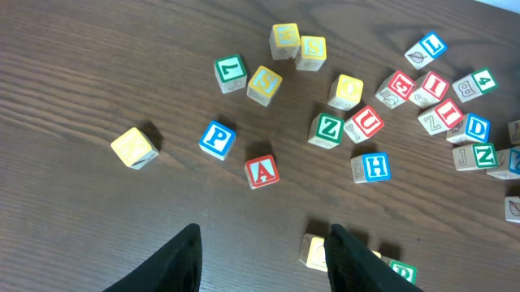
How wide is the yellow cube @ (x=311, y=56) where the fingers would close on it?
a. 6.3 cm b. 11.8 cm c. 3.4 cm d. 22.0 cm
=> c
Between the block @ (x=134, y=148) and the yellow cube @ (x=311, y=56), which is at greater depth?
a. the yellow cube b. the block
=> a
